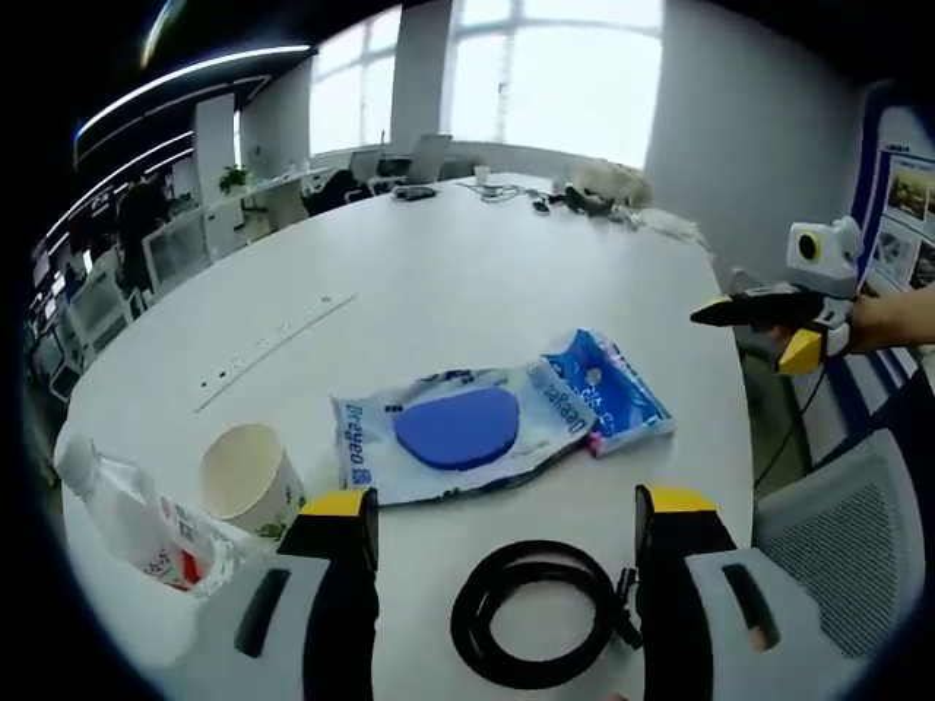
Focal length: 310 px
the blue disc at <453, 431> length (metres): 0.101
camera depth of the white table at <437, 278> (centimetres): 48.2
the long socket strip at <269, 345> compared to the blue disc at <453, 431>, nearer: blue disc
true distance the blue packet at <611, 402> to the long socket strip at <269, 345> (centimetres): 42.0
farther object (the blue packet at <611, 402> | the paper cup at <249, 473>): blue packet
